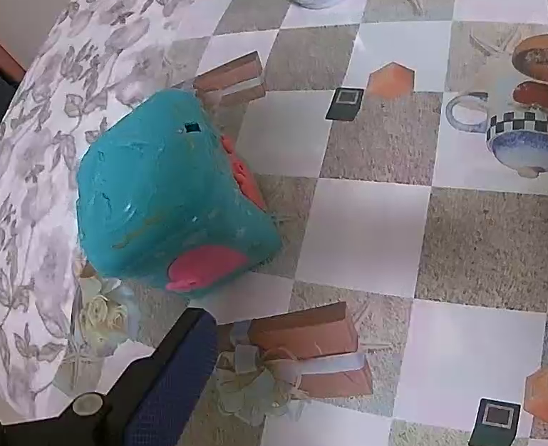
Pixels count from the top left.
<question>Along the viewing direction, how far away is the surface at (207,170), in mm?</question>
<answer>Depth: 185 millimeters.</answer>
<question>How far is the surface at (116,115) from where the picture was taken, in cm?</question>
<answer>It's roughly 37.5 centimeters from the lens.</answer>
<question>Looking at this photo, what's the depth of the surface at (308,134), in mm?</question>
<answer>About 271 millimeters from the camera.</answer>
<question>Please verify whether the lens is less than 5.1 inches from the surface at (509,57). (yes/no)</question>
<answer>No</answer>
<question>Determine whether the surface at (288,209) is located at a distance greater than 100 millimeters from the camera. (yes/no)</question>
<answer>Yes</answer>
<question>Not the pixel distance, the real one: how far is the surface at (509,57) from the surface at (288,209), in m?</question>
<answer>Just about 0.165 meters.</answer>
